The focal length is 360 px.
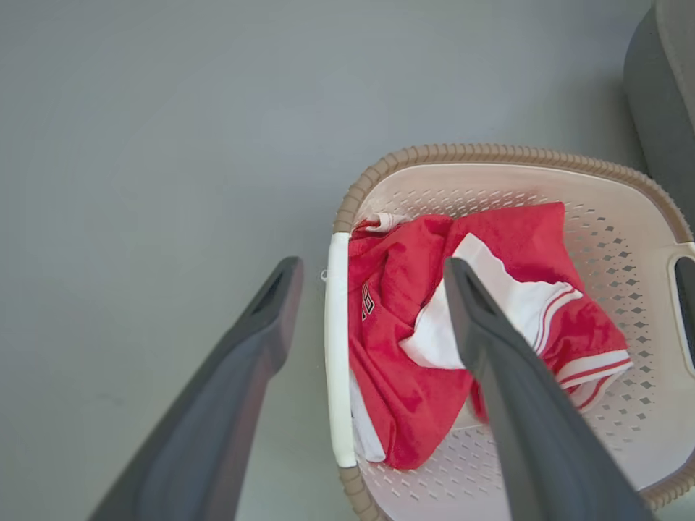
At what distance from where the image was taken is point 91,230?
0.290m

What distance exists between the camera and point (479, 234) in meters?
0.245

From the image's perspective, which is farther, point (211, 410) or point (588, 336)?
point (588, 336)

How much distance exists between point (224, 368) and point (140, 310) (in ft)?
0.851

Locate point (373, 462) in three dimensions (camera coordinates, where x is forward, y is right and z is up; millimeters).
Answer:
(223, 17, -127)

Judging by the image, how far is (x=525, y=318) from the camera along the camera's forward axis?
0.229m

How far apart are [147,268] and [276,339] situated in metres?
0.257

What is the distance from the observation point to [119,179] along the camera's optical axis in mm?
297

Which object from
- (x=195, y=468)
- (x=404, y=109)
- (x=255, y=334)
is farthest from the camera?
(x=404, y=109)

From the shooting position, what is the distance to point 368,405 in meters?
0.217

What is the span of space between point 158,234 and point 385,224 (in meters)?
0.192

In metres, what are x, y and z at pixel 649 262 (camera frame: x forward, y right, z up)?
(0.243, 0.219, -0.002)

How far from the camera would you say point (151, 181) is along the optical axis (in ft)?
0.998

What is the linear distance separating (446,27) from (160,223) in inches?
13.56

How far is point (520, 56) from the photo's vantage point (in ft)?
1.194

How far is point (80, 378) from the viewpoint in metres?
0.272

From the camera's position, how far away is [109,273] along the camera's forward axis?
0.289m

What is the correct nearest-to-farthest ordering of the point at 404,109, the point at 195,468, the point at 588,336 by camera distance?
the point at 195,468
the point at 588,336
the point at 404,109

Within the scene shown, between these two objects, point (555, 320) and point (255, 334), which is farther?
point (555, 320)

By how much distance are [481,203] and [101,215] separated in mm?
302

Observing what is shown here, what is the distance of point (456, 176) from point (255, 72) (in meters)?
0.219

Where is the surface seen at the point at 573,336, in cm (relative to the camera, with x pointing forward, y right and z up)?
(23.9, 15.7, -5.3)
